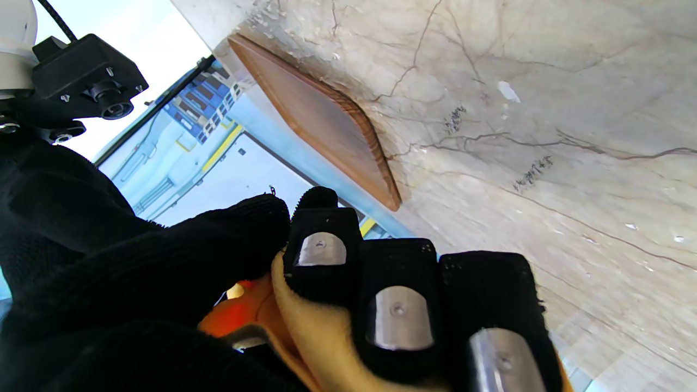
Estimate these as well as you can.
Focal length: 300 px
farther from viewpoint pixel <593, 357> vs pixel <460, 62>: pixel <593, 357>
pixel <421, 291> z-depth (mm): 69
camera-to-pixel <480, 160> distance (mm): 195
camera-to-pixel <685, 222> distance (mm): 116
